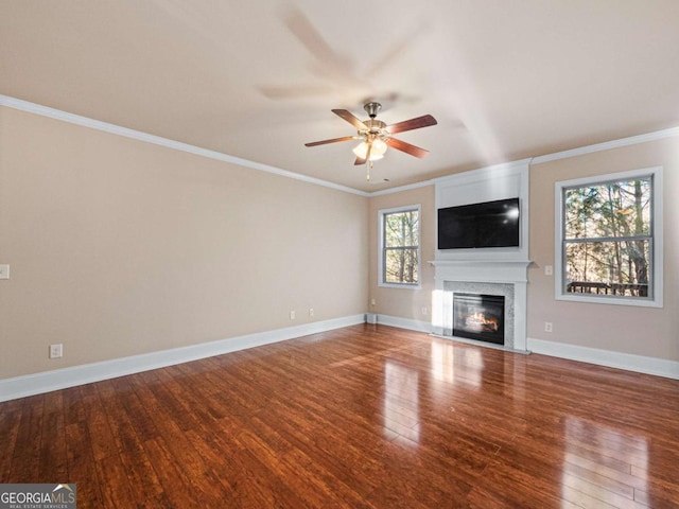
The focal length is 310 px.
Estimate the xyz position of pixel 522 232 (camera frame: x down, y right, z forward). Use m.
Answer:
(-0.32, 2.65, 4.48)

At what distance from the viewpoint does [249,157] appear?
14.5 ft

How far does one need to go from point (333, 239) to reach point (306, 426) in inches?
150

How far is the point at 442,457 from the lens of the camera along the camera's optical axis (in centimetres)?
202

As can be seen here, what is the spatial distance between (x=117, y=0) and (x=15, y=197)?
2.26 meters

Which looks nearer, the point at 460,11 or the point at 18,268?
the point at 460,11

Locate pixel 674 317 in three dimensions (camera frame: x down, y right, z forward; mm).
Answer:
(696, 3691, 3408)

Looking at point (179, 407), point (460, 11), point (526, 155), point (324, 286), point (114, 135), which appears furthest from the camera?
point (324, 286)

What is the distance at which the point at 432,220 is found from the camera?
18.1ft

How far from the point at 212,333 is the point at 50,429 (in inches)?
75.3

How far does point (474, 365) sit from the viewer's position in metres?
3.81

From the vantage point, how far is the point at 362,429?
234 centimetres

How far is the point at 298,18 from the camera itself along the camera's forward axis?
1900mm

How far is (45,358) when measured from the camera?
2998 millimetres

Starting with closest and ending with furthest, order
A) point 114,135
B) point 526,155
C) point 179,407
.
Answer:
point 179,407 → point 114,135 → point 526,155

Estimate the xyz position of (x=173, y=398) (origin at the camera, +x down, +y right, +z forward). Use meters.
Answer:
(1.34, -1.55, 2.88)

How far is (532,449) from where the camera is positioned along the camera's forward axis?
2111 mm

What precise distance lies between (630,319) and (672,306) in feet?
1.26

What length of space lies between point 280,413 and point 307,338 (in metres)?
2.42

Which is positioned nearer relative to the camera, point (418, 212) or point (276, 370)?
point (276, 370)

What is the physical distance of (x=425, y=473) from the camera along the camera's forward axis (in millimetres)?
1868

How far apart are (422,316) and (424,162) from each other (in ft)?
8.85

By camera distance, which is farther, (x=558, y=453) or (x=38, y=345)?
(x=38, y=345)
